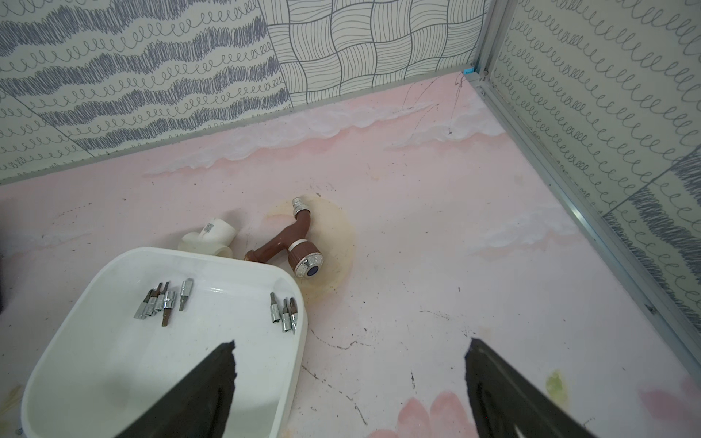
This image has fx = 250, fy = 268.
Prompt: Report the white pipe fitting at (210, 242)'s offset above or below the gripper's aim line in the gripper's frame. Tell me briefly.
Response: The gripper should go 8.1 cm down.

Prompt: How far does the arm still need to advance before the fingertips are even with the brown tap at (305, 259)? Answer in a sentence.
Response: In the pointing direction, the distance still to close between the jaws and the brown tap at (305, 259) is 16.6 cm.

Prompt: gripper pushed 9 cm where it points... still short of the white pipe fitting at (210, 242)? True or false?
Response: True.

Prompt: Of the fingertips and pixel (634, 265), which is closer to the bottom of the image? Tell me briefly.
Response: The fingertips are nearer the bottom of the image than pixel (634, 265).

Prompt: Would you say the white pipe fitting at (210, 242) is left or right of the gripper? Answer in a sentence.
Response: With the gripper as reference, the white pipe fitting at (210, 242) sits to the left.

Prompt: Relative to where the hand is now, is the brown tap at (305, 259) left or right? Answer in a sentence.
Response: The brown tap at (305, 259) is positioned to the gripper's left.

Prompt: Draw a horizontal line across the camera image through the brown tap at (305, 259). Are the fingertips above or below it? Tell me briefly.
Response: The fingertips appear below the brown tap at (305, 259) in the camera image.

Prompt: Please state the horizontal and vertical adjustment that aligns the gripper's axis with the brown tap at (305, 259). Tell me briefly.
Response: Move the gripper 5.0 cm left and 8.0 cm down.

